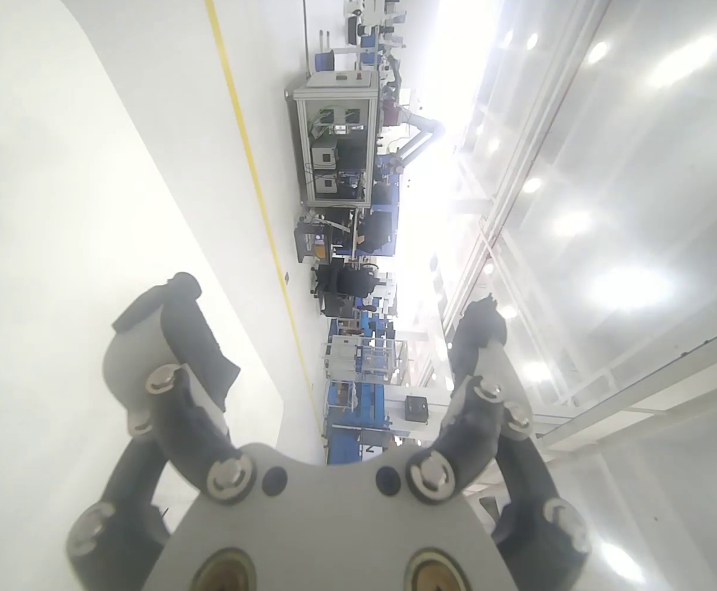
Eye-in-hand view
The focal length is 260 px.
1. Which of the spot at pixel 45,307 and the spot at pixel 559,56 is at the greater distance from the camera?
The spot at pixel 559,56 is the more distant one.
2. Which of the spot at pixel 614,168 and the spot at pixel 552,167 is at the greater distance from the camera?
The spot at pixel 552,167 is the more distant one.
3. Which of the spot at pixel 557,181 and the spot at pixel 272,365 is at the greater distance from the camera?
The spot at pixel 557,181 is the more distant one.
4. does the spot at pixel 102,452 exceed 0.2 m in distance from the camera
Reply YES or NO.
YES
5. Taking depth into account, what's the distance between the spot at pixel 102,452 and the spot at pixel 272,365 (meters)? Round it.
Approximately 2.7 m.
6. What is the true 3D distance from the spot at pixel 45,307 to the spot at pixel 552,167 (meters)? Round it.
9.7 m
